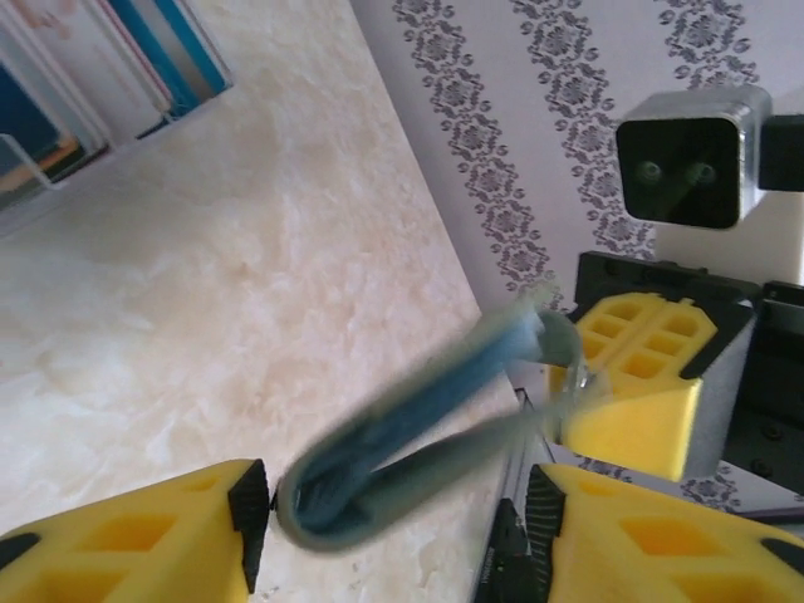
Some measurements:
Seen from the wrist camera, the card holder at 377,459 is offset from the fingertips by 0.4 cm to the left.
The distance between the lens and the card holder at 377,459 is 9.7 cm.
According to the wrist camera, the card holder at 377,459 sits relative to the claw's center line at 0.2 cm up.
